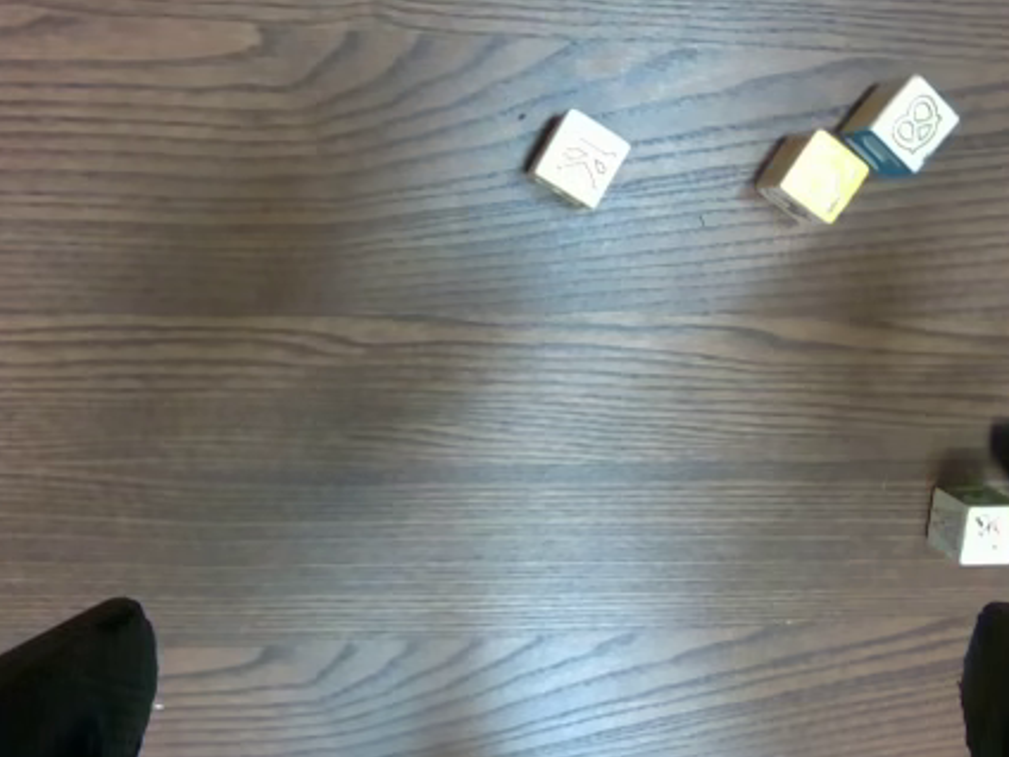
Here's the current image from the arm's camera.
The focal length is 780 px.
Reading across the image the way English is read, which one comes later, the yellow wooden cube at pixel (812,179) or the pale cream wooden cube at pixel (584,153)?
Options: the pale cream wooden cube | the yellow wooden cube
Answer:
the yellow wooden cube
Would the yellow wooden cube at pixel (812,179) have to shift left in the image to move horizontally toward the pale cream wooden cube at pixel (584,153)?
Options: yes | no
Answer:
yes
